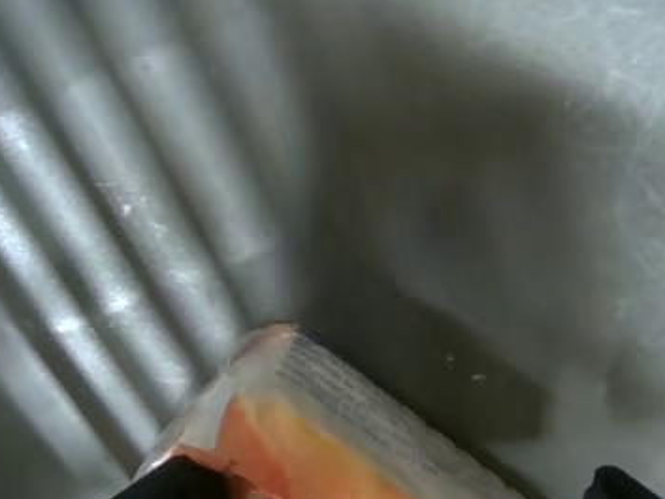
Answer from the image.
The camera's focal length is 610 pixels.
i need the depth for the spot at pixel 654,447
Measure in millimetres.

101 mm

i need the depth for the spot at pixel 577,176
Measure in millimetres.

89 mm

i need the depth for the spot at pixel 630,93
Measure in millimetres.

85 mm

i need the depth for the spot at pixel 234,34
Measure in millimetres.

90 mm

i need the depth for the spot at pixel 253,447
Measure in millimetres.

90 mm

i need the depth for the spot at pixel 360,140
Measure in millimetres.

92 mm

